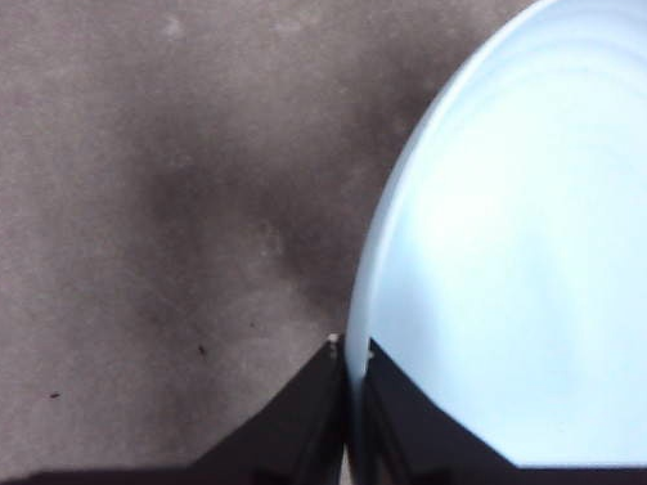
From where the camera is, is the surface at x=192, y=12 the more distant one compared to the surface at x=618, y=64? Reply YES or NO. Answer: YES
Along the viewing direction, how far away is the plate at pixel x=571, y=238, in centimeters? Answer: Maybe 18.5 cm.
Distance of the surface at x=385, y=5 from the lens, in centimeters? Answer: Around 38.7 cm.
